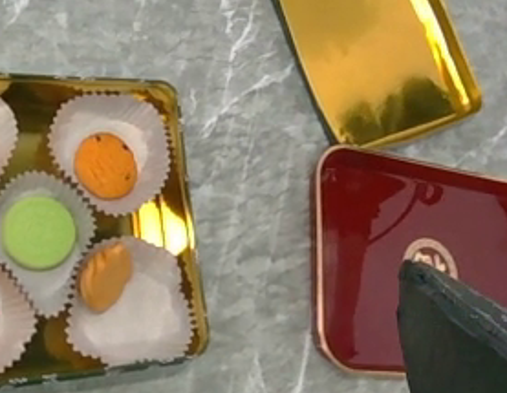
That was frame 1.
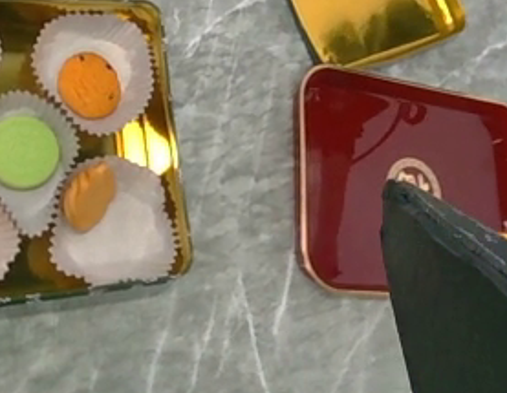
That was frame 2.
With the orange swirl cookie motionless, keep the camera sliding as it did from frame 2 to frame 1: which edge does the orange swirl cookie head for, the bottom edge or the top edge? the bottom edge
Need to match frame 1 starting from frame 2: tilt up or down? up
